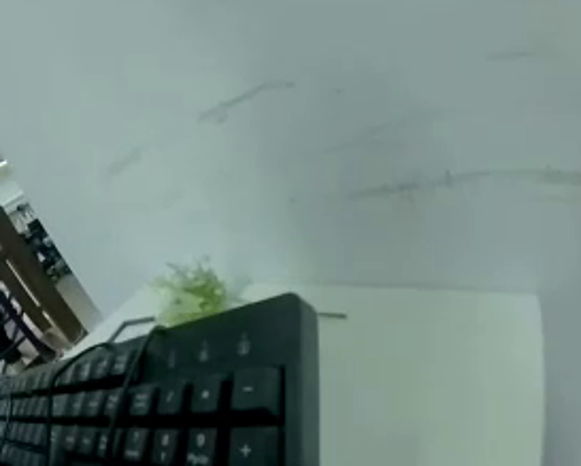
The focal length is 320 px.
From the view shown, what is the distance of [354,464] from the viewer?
228 mm

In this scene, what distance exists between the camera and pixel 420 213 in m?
0.382

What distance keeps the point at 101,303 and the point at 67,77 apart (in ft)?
2.689

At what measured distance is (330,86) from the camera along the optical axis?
369 millimetres

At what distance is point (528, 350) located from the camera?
278 mm

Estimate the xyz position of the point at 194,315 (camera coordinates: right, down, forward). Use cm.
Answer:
(-14.4, 12.2, 45.5)

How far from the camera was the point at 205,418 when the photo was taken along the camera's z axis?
0.093 meters

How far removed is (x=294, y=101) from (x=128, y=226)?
0.519 m

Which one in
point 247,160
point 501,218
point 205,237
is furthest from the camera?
point 205,237

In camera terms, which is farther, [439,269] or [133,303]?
[133,303]

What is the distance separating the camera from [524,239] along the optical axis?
0.328 m

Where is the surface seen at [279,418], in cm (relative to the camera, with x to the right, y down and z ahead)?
(-0.2, 5.8, 9.0)

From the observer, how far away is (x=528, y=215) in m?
0.318

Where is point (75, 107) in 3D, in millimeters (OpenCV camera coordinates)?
(-442, -289, 602)

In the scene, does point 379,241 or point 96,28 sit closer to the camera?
point 379,241

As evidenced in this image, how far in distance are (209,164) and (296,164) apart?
0.507 ft

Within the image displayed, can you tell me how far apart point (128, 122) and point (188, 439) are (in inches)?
23.50

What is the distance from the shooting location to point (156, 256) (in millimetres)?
714

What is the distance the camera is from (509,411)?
22.7cm

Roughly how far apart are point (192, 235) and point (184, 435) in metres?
0.547

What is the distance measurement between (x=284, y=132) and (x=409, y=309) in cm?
27.6

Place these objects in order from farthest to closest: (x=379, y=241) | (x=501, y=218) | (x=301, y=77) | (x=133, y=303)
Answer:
(x=133, y=303) → (x=379, y=241) → (x=301, y=77) → (x=501, y=218)

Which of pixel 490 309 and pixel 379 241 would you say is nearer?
pixel 490 309
